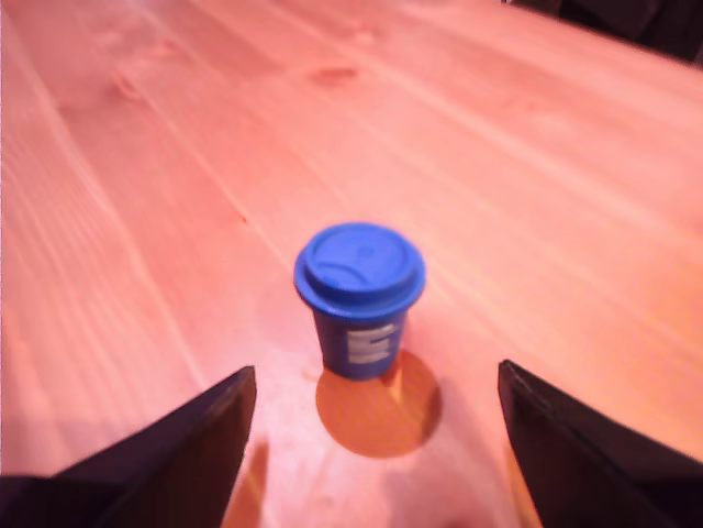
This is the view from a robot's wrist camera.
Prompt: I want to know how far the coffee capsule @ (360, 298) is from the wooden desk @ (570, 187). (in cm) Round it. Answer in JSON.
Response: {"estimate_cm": 15}

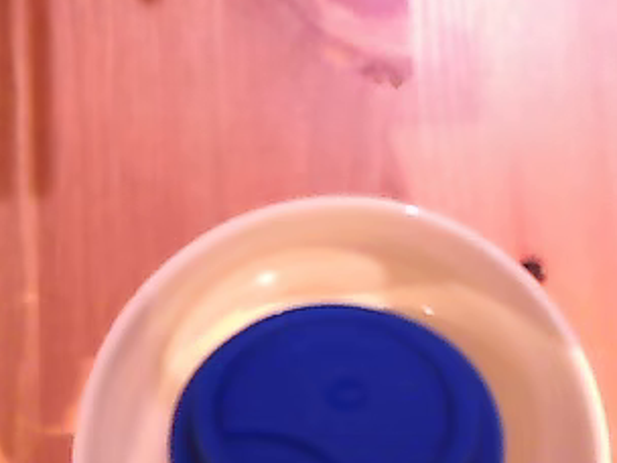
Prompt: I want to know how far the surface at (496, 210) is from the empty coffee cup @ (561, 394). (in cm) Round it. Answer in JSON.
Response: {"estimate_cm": 9}

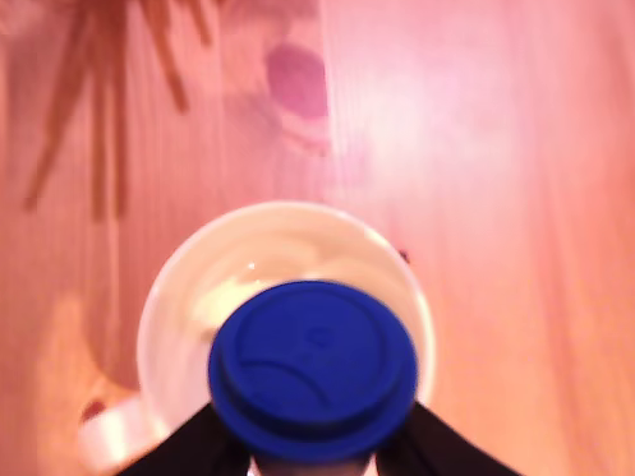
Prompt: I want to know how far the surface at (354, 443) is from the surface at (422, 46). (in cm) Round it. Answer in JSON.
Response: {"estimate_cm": 22}

